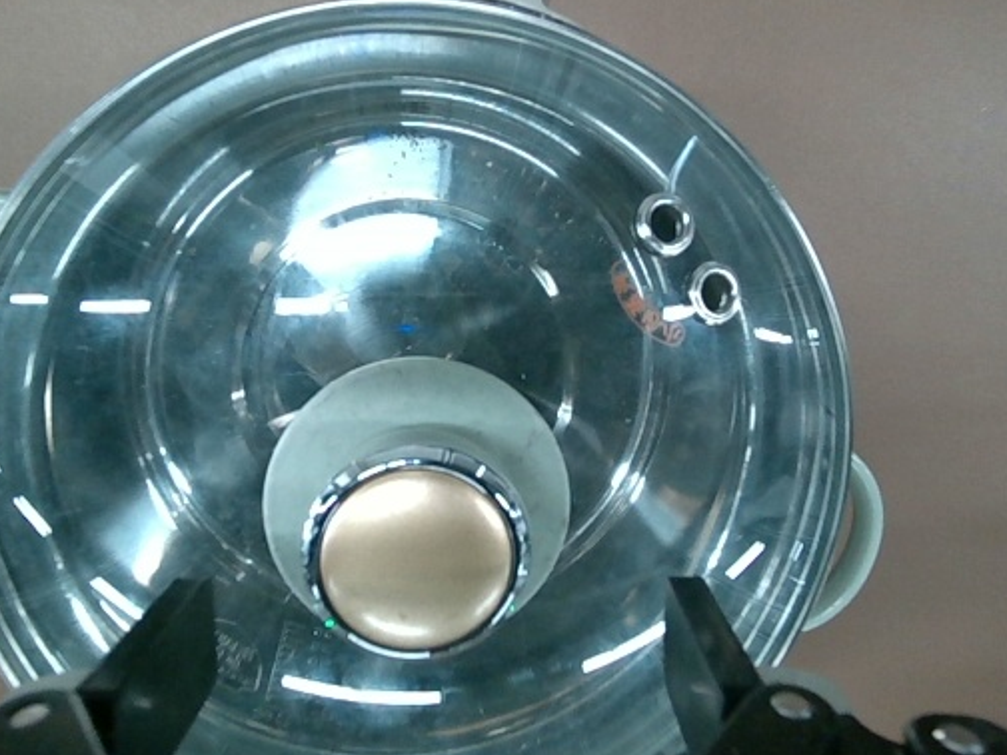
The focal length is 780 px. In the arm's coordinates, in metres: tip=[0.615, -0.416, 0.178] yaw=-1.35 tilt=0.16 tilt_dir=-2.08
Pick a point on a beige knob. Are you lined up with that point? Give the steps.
Beige knob: pixel (418, 560)
Spot straight below the gripper: (441, 595)
Error right in the image ≈ -0.005 m
Error up in the image ≈ 0.014 m
Image right, in the arm's axes = (cos(yaw), sin(yaw)) = (cos(-1.35), sin(-1.35)) = (0.219, -0.976)
Image up, in the arm's axes = (-sin(yaw), cos(yaw)) = (0.976, 0.219)
Move = error right × image right + error up × image up = -0.005 × (0.219, -0.976) + 0.014 × (0.976, 0.219) = (0.013, 0.008) m
Target = tip + move = (0.615, -0.416) + (0.013, 0.008) = (0.628, -0.408) m
Length of the move = √(0.013² + 0.008²) = 0.015 m
Lined up (within 0.02 m)? 0.015 < 0.02, so yes
